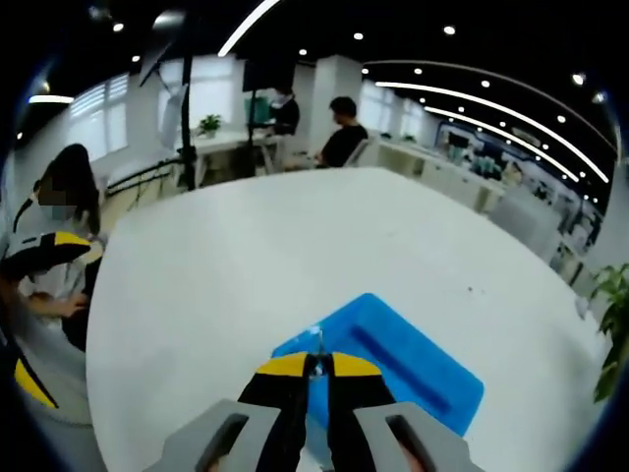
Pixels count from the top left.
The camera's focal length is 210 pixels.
### Distance from the container @ x=423, y=369 to the spot at pixel x=221, y=87? Roughly is fine.
Around 439 cm, point to point.

### What's the distance between the spot at pixel x=261, y=117 and the spot at pixel x=470, y=325? Roughly is fine.
Roughly 176 cm.

### Which would the camera see as farther away: the spot at pixel x=307, y=237 or the container @ x=423, y=369?
The spot at pixel x=307, y=237, I'd say.

### Give me the depth of the spot at pixel x=436, y=238. Roughly is fine.
Maybe 45 cm.

### Camera distance of the spot at pixel x=221, y=87? Roughly is fine.
It's about 262 cm away.

### So how far away from us is the spot at pixel x=261, y=117 in this picture? Roughly is fine.
The camera is 137 cm from the spot at pixel x=261, y=117.

